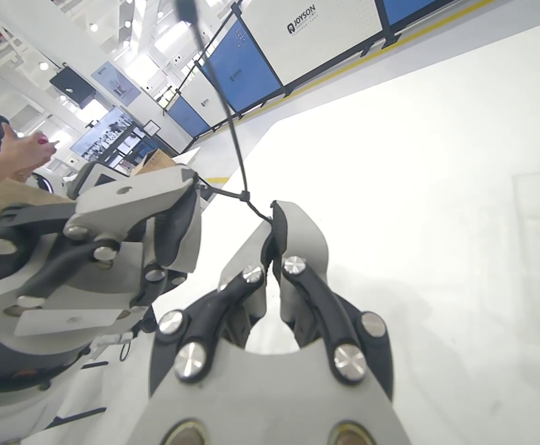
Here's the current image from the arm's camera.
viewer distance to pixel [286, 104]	247.7 centimeters.
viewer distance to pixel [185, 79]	352.3 centimeters.
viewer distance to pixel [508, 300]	12.7 centimeters.
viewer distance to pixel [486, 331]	12.5 centimeters.
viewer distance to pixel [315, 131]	42.3 centimeters.
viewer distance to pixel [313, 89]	219.1 centimeters.
